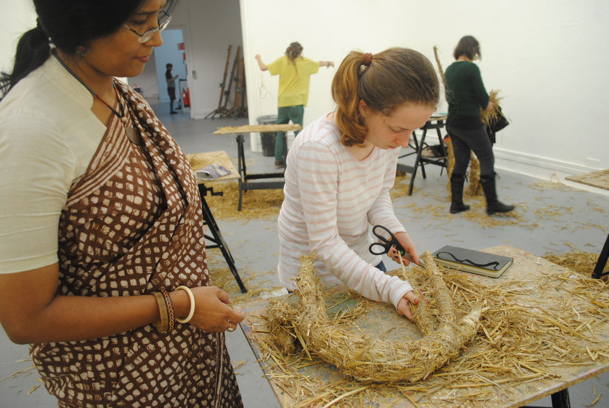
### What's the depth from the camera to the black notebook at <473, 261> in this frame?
The depth is 132.0 cm.

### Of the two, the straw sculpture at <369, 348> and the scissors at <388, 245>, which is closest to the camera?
Pretty sure it's the straw sculpture.

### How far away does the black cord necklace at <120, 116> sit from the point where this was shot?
Depth: 92.9 cm.

